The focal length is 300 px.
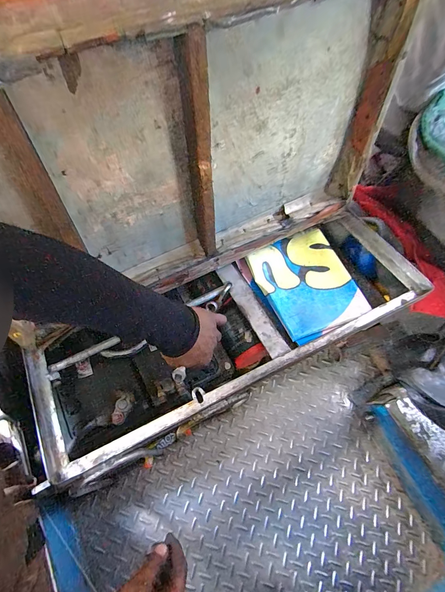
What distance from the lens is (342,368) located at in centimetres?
76.0

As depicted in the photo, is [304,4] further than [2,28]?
Yes

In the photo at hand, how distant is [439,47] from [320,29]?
12.61 inches

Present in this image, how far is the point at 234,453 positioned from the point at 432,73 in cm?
85.0

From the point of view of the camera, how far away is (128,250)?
50.1 centimetres

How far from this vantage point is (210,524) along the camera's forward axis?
1.927 feet

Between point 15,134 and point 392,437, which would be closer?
point 15,134

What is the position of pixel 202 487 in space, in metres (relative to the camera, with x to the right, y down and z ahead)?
(-0.046, 0.424, 0.621)

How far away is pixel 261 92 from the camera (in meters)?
0.425

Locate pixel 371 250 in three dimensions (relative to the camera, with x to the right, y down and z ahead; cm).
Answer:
(31.7, -9.3, 66.0)

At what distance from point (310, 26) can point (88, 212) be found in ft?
1.197

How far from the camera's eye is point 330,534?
58.9 centimetres

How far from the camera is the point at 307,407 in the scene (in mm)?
714

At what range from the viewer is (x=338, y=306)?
618mm

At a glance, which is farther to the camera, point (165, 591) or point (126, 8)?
point (165, 591)

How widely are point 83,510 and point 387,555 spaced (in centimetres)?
62.4

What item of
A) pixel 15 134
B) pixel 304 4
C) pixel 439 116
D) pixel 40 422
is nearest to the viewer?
pixel 15 134

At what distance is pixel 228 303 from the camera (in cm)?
58.5

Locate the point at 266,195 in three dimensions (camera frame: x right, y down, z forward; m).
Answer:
(0.081, -0.186, 0.575)

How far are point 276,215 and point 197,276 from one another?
8.27 inches

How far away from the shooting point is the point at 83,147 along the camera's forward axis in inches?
14.18

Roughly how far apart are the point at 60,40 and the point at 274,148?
1.085ft

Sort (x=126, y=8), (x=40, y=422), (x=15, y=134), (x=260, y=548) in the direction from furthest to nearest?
1. (x=260, y=548)
2. (x=40, y=422)
3. (x=15, y=134)
4. (x=126, y=8)
